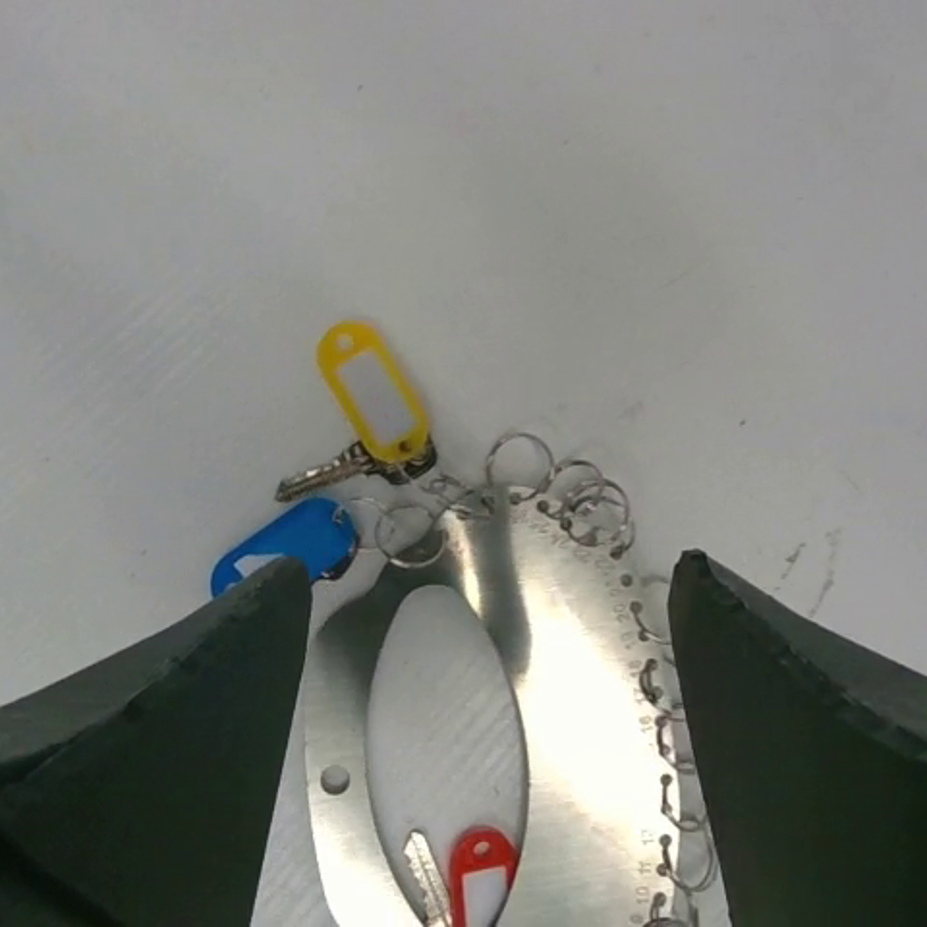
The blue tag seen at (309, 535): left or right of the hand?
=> Looks like left.
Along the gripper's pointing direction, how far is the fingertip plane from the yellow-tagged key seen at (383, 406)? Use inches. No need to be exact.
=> The yellow-tagged key seen at (383, 406) is 4 inches ahead.
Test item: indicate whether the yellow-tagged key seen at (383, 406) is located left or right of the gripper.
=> The yellow-tagged key seen at (383, 406)? left.
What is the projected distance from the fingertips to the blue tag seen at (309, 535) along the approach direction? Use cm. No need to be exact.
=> About 7 centimeters along the axis.
